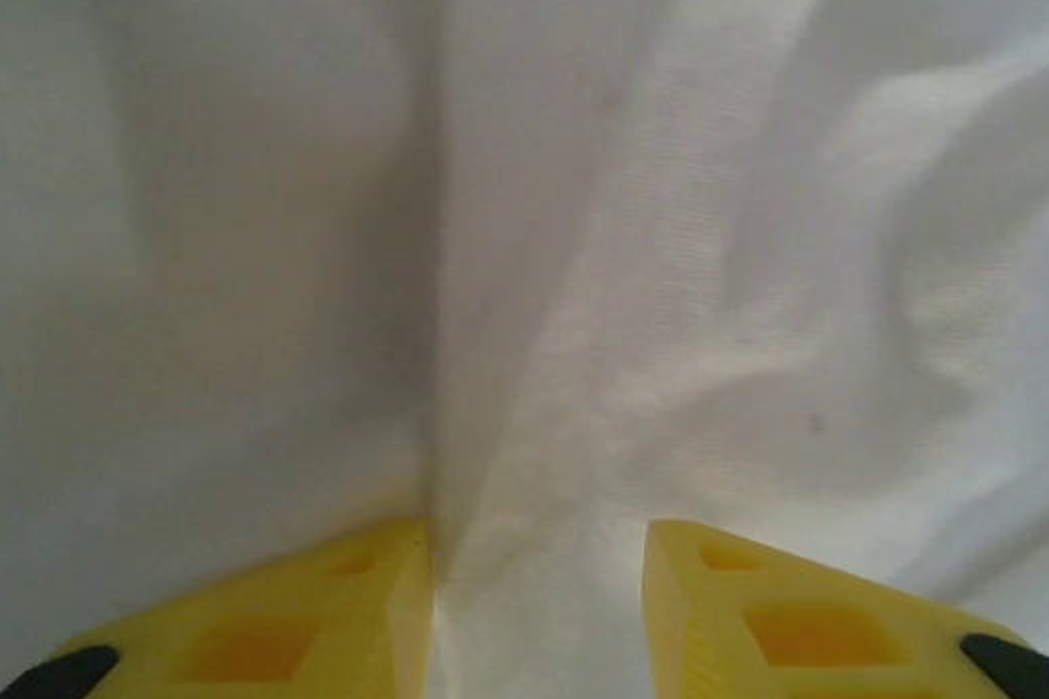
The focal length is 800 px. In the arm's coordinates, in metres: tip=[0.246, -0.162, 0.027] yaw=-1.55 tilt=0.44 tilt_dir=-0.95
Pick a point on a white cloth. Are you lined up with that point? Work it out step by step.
White cloth: pixel (774, 73)
Spot straight below the gripper: (517, 530)
Error right in the image ≈ 0.034 m
Error up in the image ≈ 0.055 m
Image right, in the arm's axes = (cos(yaw), sin(yaw)) = (cos(-1.55), sin(-1.55)) = (0.021, -1.000)
Image up, in the arm's axes = (-sin(yaw), cos(yaw)) = (1.000, 0.021)
Move = error right * image right + error up * image up = 0.034 * (0.021, -1.000) + 0.055 * (1.000, 0.021) = (0.056, -0.033) m
Goal = tip + move = (0.246, -0.162) + (0.056, -0.033) = (0.302, -0.195) m
Distance to move = sqrt(0.056^2 + (-0.033)^2) = 0.065 m
Lined up (within 0.02 m)? 0.065 >= 0.02, so no
